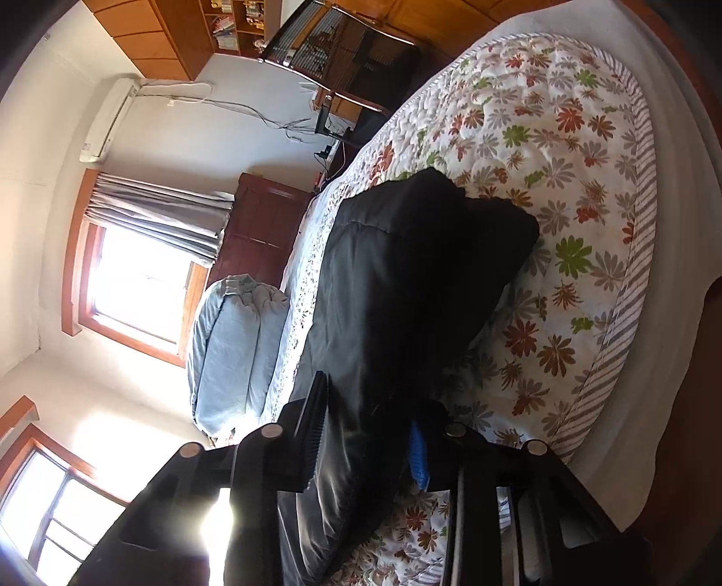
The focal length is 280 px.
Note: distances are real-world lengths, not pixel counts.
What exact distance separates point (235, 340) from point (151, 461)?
178.7 centimetres

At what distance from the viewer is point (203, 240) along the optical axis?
177.7 cm

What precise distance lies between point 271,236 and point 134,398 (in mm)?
2311

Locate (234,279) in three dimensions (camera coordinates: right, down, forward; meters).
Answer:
(-0.599, -0.125, 1.212)

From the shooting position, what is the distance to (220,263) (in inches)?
71.87

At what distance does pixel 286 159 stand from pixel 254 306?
134.6 centimetres

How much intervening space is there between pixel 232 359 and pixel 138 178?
1916mm

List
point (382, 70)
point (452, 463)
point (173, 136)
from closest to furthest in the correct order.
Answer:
point (452, 463) → point (382, 70) → point (173, 136)

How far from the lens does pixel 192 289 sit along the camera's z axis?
2.00 m

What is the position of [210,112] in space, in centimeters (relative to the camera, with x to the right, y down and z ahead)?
(-124.1, -159.4, 161.5)

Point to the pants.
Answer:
(406,270)

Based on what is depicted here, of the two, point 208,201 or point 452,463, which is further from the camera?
point 208,201

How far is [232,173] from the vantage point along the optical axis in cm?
178.2

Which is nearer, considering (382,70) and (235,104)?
(382,70)

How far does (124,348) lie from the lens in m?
1.97

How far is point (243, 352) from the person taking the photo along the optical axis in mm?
1097

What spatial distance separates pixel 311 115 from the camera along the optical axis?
1824 mm

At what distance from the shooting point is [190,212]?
66.17 inches
